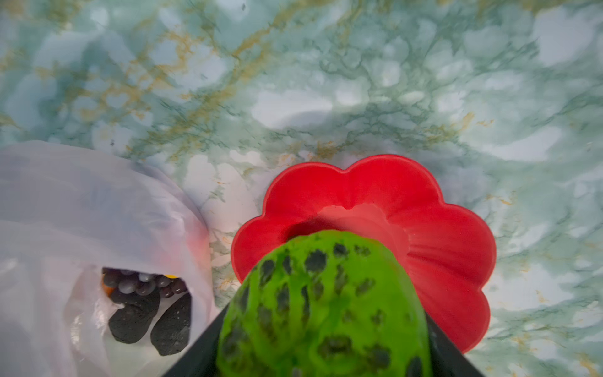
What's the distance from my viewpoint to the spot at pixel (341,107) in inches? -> 8 in
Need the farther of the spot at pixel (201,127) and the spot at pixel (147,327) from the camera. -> the spot at pixel (147,327)
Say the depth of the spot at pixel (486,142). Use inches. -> 8 in
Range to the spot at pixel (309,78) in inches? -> 8 in
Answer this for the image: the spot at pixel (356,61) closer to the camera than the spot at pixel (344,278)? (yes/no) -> no
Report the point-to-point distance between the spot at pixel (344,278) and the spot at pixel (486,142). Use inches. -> 9 in
